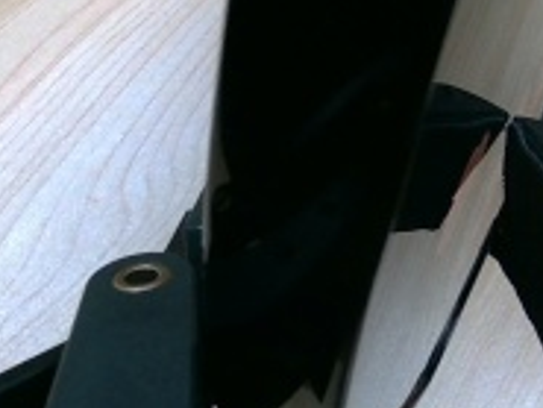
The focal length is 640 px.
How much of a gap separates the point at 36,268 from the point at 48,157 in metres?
0.04

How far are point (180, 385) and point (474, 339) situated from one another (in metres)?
0.14

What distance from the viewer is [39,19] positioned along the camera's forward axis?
23.1cm

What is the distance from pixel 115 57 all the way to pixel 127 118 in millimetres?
26

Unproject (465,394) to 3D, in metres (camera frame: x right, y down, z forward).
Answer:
(0.055, 0.054, 0.177)

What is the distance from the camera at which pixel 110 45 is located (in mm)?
227

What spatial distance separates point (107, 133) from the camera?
0.21m

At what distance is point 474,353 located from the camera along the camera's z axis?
18.2cm

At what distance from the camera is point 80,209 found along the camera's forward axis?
0.653 feet

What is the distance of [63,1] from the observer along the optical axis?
0.770ft

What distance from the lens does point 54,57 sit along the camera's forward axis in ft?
0.73

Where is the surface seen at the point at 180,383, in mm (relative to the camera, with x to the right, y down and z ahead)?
(-8, 16, 60)

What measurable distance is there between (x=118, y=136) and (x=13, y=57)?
0.05 metres

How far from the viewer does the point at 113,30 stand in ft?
0.76

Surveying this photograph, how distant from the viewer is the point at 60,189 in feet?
0.66

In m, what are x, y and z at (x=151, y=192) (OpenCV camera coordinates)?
(-0.036, -0.004, 0.202)
